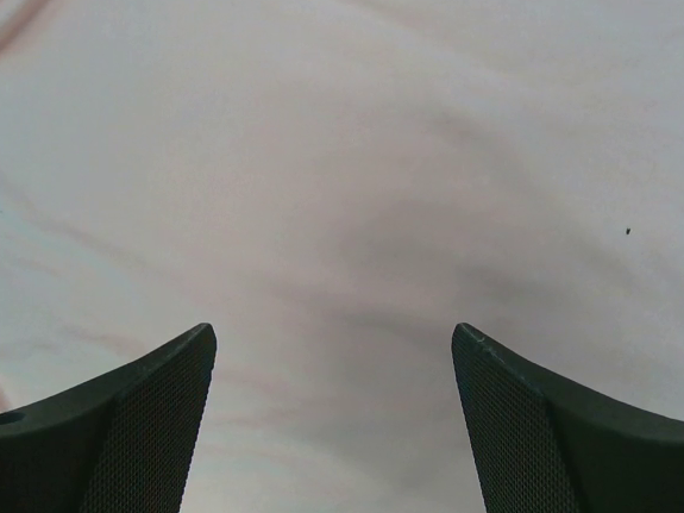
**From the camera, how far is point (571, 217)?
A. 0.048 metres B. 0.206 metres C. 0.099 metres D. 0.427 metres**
B

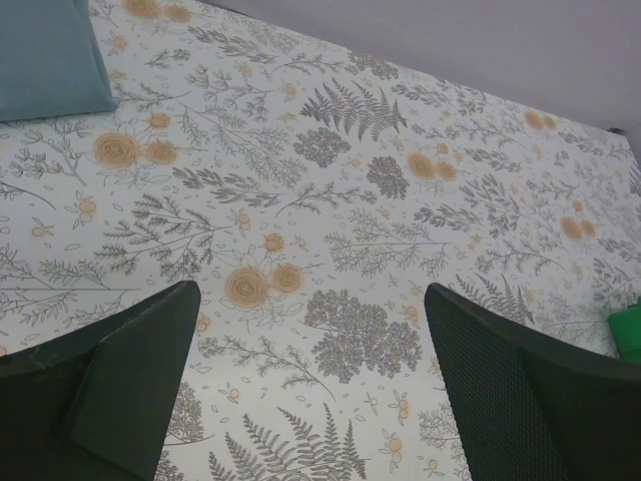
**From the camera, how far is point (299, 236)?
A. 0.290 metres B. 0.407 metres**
B

